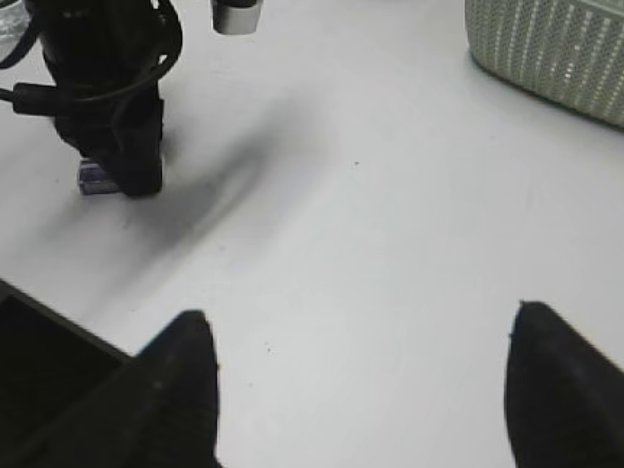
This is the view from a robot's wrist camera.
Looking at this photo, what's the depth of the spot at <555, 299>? Approximately 15.1 inches
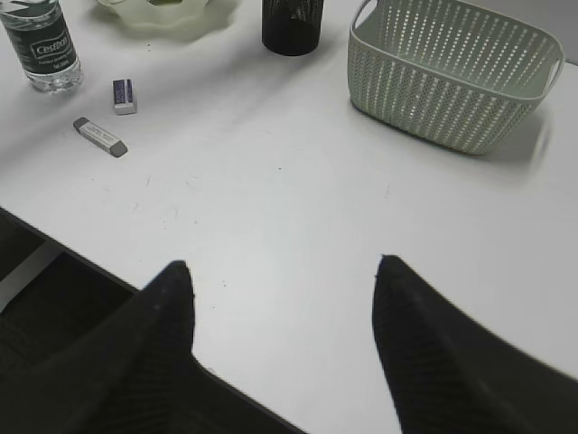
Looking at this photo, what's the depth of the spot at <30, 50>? Approximately 17.9 inches
